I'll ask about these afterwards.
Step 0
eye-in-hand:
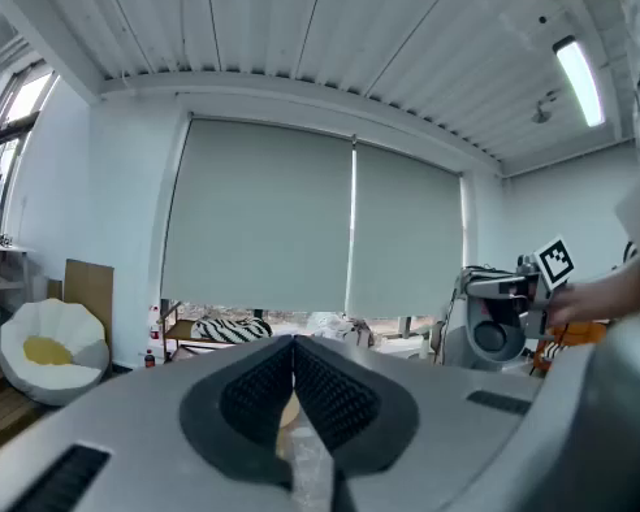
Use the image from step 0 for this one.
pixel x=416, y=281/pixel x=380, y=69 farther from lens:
Pixel x=416, y=281
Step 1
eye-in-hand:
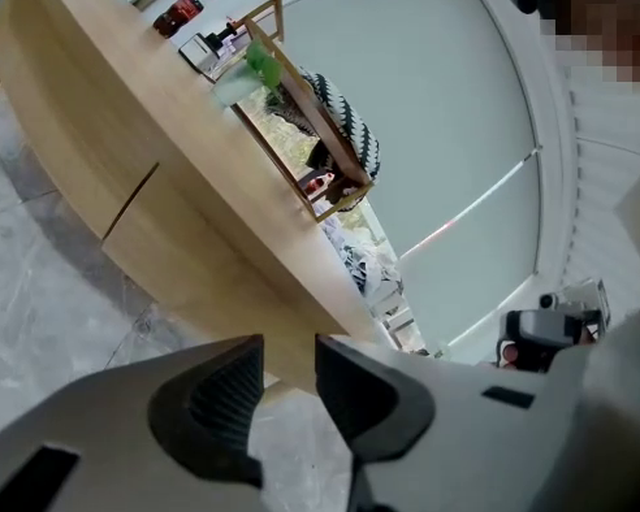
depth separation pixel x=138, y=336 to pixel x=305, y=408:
0.4 m
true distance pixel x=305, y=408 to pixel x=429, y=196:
1.4 m
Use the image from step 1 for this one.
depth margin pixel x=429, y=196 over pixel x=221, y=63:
0.7 m
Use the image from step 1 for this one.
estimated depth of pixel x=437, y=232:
1.4 m
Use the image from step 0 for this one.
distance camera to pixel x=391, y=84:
1.4 m
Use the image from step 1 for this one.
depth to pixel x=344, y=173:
0.8 m
